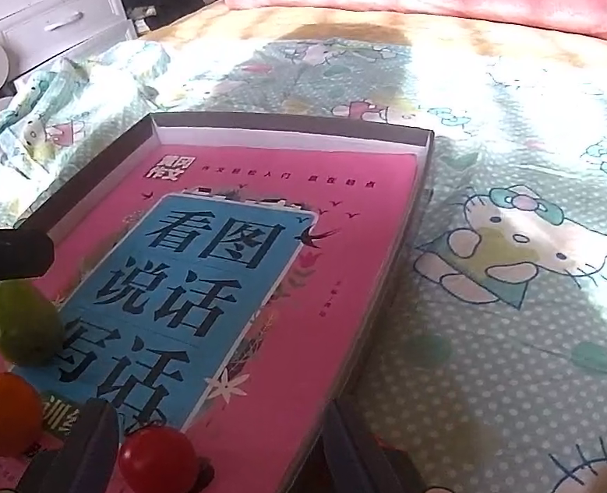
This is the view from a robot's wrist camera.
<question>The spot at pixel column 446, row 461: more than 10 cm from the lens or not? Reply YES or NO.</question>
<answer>YES</answer>
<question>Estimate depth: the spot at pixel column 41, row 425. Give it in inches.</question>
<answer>Approximately 7.1 in</answer>
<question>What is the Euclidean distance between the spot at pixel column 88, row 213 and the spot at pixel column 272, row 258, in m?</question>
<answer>Approximately 0.152 m</answer>
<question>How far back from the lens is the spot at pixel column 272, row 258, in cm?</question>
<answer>Approximately 25.8 cm</answer>
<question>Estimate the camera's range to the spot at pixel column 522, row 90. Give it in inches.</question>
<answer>Approximately 16.1 in</answer>
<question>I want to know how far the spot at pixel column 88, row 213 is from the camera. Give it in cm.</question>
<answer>Approximately 31.8 cm</answer>
